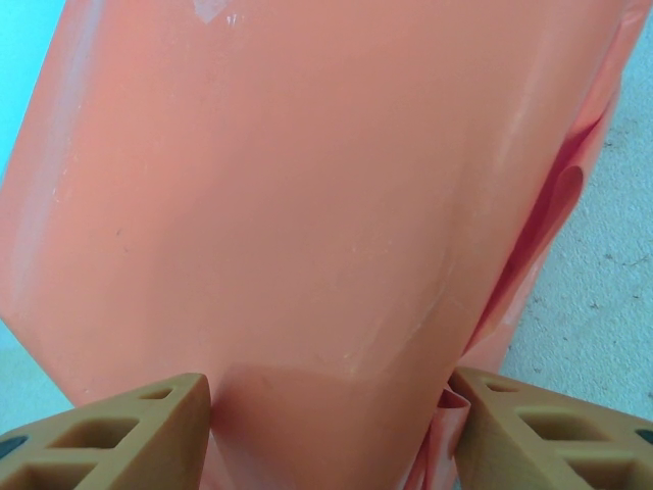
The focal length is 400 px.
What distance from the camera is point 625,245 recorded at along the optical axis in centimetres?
11.3

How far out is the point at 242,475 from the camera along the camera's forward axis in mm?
86

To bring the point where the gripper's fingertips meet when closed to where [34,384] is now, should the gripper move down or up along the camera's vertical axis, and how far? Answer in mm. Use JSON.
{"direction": "down", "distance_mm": 64}

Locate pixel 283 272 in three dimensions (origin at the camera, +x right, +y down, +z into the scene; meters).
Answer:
(-0.008, 0.006, 0.085)

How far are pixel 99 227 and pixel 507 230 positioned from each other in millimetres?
119

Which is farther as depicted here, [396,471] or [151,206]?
[151,206]

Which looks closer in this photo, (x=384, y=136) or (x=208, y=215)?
(x=384, y=136)

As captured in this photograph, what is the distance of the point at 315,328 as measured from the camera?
0.258 feet

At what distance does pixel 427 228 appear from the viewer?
0.226 ft

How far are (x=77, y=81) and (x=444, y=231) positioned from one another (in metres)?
0.14

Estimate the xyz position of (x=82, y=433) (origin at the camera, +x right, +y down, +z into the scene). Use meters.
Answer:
(-0.042, 0.034, 0.069)

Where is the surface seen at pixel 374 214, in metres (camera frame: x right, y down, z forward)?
(0.010, -0.005, 0.074)

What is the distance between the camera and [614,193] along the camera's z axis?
116 mm

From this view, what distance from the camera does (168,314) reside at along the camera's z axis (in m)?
0.10

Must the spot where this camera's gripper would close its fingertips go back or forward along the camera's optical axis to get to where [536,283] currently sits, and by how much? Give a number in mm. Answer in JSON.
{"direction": "forward", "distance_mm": 30}

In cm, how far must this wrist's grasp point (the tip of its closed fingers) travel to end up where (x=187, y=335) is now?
3.7

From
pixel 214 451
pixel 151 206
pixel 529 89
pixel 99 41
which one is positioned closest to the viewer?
pixel 529 89

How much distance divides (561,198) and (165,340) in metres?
0.10

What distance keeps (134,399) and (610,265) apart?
129mm

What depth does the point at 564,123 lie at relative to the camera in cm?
6.4

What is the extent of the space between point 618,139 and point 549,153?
0.08 m

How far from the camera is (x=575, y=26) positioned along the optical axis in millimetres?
60

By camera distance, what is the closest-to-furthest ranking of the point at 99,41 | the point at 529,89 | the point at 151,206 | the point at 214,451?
the point at 529,89 → the point at 214,451 → the point at 151,206 → the point at 99,41

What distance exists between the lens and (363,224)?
0.08 m

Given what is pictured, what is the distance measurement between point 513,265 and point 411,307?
2.5 cm

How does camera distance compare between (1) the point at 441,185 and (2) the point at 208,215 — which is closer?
(1) the point at 441,185

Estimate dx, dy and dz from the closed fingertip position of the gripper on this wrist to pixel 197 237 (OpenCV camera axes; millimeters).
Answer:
(-32, -36, 7)
